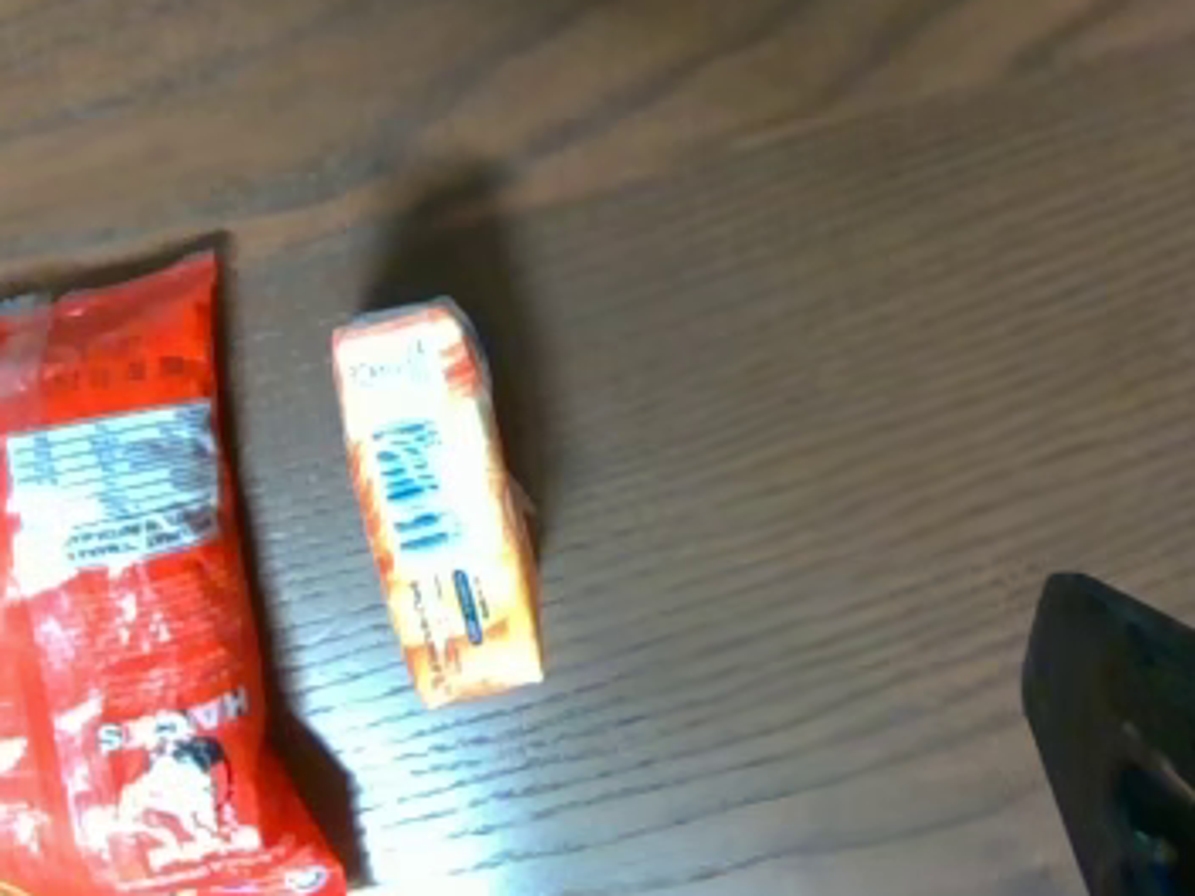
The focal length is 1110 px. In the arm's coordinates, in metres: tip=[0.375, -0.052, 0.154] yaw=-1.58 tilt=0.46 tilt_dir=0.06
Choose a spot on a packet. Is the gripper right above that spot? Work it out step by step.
Packet: pixel (429, 470)
Where the gripper would land: (468, 494)
Error right in the image ~ -0.007 m
Error up in the image ~ 0.005 m
Image right, in the arm's axes = (cos(yaw), sin(yaw)) = (cos(-1.58), sin(-1.58)) = (-0.009, -1.000)
Image up, in the arm's axes = (-sin(yaw), cos(yaw)) = (1.000, -0.009)
Move = error right * image right + error up * image up = -0.007 * (-0.009, -1.000) + 0.005 * (1.000, -0.009) = (0.005, 0.007) m
New position = tip + move = (0.375, -0.052) + (0.005, 0.007) = (0.380, -0.045) m
Distance to move = sqrt(0.005**2 + 0.007**2) = 0.009 m
Lined up (within 0.02 m)? 0.009 < 0.02, so yes
